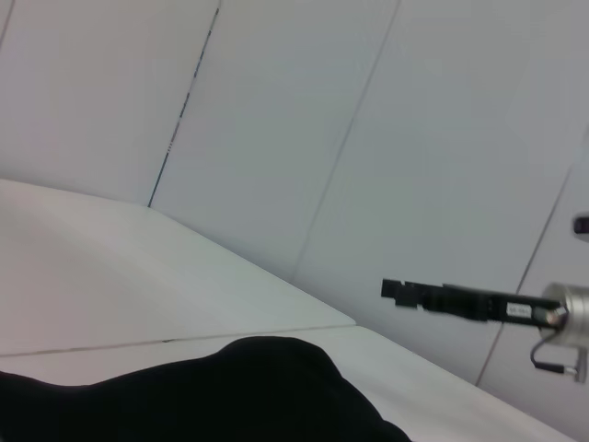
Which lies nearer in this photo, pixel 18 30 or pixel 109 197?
pixel 18 30

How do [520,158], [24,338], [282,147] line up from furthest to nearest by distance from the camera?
[282,147] → [520,158] → [24,338]

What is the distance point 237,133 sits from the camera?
3.728 ft

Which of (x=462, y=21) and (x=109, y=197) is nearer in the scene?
(x=462, y=21)

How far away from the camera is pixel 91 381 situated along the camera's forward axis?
43.5cm

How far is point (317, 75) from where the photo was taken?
3.481ft

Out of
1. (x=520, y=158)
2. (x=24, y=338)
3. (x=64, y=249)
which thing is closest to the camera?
(x=24, y=338)

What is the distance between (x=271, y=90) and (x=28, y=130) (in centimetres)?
44.7

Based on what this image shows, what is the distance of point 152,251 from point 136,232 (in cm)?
9.8

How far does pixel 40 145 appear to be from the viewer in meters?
1.004

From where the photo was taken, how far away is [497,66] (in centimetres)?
90.6

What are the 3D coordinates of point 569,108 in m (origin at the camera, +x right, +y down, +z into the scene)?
(0.421, -0.174, 0.849)

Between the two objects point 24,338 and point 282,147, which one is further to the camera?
point 282,147

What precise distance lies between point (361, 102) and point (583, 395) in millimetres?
584

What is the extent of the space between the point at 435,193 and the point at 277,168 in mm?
312

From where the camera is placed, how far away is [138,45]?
1076 millimetres

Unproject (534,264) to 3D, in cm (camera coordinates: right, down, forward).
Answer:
(37.1, 6.1, 85.2)

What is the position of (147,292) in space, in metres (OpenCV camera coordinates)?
(-0.172, 0.083, 0.689)

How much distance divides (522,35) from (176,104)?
67.0cm

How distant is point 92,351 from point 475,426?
450 mm

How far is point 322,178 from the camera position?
3.407 ft

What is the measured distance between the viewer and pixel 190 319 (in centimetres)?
65.0

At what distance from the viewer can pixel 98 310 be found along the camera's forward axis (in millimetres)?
576
